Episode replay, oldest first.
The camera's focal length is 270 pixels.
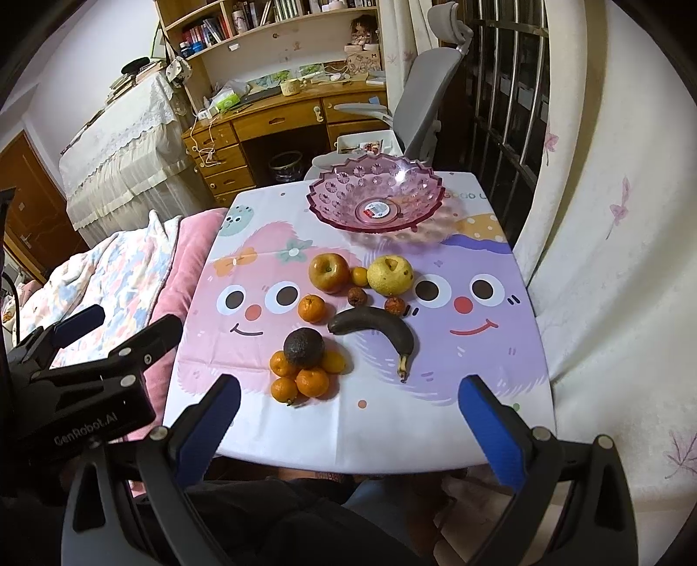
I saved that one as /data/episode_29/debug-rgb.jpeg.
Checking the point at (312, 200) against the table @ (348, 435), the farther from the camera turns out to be the point at (312, 200).
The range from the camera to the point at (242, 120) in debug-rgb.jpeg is 1061mm.
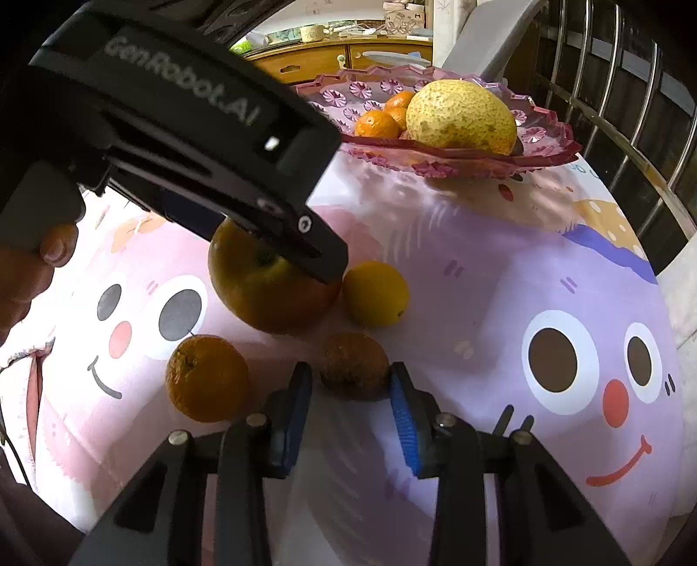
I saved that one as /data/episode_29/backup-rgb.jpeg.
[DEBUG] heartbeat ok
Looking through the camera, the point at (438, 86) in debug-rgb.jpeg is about 472mm away.
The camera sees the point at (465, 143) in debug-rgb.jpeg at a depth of 860mm.
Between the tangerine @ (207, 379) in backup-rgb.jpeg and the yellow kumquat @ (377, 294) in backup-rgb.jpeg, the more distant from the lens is the yellow kumquat.
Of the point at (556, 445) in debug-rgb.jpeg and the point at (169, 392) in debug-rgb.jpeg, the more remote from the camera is the point at (169, 392) in debug-rgb.jpeg.
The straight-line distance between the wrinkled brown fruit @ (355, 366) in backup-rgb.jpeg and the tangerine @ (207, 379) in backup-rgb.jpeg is 65mm.
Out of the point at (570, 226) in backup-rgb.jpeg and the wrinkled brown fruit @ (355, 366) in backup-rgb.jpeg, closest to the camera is the wrinkled brown fruit @ (355, 366) in backup-rgb.jpeg.
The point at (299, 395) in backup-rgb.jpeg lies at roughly 97mm from the camera.
